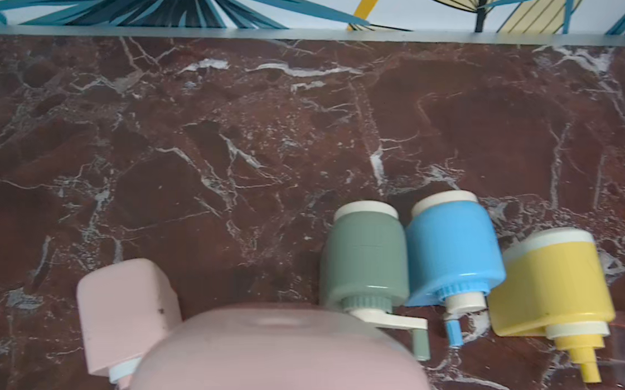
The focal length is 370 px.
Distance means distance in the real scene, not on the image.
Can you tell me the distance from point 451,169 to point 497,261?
0.147m

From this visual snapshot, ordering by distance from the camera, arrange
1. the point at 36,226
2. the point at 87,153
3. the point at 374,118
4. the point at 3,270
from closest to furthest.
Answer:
1. the point at 3,270
2. the point at 36,226
3. the point at 87,153
4. the point at 374,118

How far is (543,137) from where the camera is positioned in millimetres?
434

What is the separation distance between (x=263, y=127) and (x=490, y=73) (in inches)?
10.59

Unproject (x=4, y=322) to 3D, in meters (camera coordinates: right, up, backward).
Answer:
(-0.262, -0.101, -0.284)

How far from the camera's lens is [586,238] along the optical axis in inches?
11.19

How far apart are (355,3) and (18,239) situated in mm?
433

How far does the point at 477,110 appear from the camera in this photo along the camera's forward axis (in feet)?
1.447

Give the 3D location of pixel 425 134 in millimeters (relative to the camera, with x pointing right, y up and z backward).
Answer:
(117, 57, -418)

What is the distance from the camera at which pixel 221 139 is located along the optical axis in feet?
1.273

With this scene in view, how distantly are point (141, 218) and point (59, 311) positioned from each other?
0.102m

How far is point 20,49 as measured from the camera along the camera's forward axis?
1.350 ft

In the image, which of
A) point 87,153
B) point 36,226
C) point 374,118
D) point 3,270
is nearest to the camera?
point 3,270

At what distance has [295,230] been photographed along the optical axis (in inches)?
13.90

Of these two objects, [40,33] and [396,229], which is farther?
[40,33]

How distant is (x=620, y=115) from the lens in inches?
18.07

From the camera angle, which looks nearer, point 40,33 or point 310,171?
point 310,171

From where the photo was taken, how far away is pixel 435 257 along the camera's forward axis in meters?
0.277

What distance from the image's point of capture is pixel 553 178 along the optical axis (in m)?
0.412

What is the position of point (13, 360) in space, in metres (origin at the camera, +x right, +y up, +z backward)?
(-0.246, -0.127, -0.272)

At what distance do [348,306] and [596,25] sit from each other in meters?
0.503

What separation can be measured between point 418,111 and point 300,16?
18.1 centimetres
